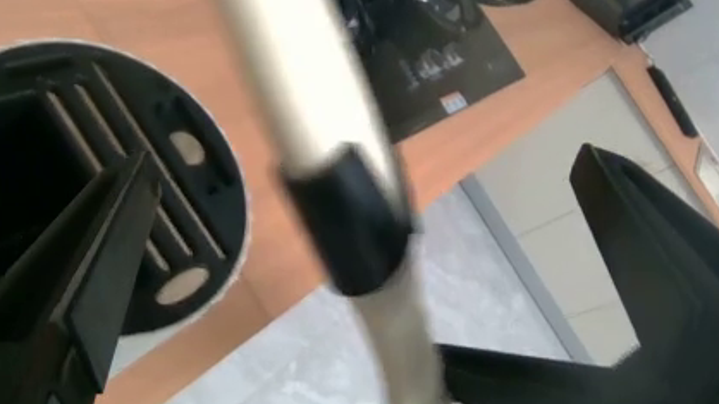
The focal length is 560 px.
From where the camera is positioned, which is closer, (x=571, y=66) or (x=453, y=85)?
(x=453, y=85)

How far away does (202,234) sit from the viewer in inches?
10.04

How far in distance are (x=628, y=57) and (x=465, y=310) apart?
3.384 feet

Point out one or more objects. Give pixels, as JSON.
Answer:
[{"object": "spatula", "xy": [277, 66]}]

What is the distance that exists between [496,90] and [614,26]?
3.157 feet

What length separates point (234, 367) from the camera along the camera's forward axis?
52.47 inches

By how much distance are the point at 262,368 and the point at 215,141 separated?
1.208m

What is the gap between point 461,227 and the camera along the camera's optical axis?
2305 millimetres

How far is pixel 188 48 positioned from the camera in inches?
23.46

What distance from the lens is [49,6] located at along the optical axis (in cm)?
49.1

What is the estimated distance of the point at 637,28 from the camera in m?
1.707

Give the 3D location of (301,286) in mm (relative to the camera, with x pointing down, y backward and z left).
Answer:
(84, -556, 59)

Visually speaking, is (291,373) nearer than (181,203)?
No

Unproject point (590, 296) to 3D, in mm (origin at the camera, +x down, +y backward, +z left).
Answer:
(364, -2196, -883)

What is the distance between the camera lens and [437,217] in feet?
7.213

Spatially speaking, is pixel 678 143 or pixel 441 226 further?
pixel 441 226

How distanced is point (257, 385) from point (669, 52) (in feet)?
5.478

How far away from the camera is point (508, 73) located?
1.066 m
